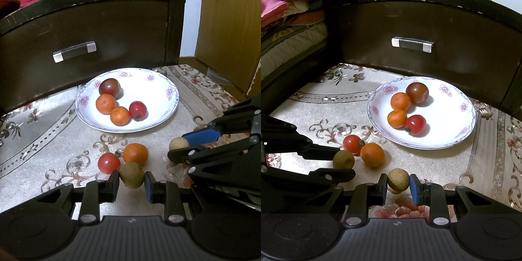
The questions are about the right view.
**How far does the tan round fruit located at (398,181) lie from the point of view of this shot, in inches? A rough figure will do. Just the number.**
5

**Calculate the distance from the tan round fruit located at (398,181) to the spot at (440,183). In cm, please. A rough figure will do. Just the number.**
8

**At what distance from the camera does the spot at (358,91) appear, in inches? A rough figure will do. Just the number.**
13

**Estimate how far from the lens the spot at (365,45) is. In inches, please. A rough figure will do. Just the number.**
13

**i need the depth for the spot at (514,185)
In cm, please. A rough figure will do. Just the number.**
16

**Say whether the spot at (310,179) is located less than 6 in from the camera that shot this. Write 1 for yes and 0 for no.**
1

